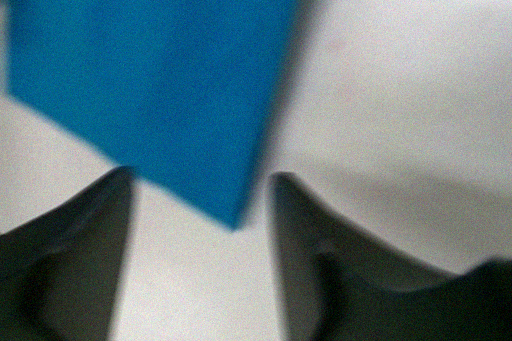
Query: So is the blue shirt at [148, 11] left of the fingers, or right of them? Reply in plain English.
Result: To grasp the blue shirt at [148, 11], the jaws have to slide left.
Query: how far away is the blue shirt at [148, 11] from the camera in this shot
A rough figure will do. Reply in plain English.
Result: The range from the camera to the blue shirt at [148, 11] is 27 cm.
